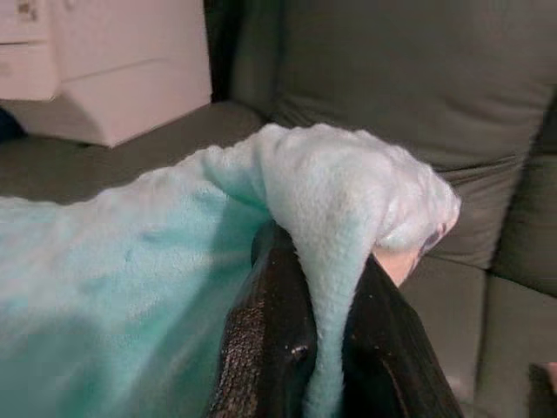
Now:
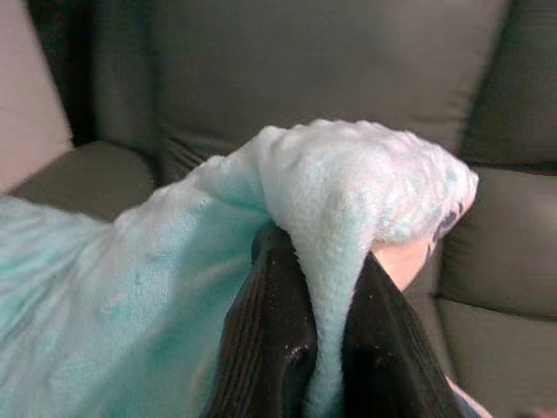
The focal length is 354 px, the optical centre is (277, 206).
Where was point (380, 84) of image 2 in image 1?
[460, 65]
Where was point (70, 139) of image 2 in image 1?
[210, 96]
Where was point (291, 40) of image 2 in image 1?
[389, 24]
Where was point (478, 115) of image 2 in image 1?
out of view
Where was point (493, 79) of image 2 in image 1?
out of view
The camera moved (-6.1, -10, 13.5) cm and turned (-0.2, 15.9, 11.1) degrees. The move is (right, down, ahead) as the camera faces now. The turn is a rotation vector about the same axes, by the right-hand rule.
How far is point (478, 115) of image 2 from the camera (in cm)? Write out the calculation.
Same point in image 1: out of view, so can't triangulate
Depth ≈ 55.5 cm
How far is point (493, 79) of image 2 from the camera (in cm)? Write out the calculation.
Same point in image 1: out of view, so can't triangulate
Depth ≈ 52.4 cm
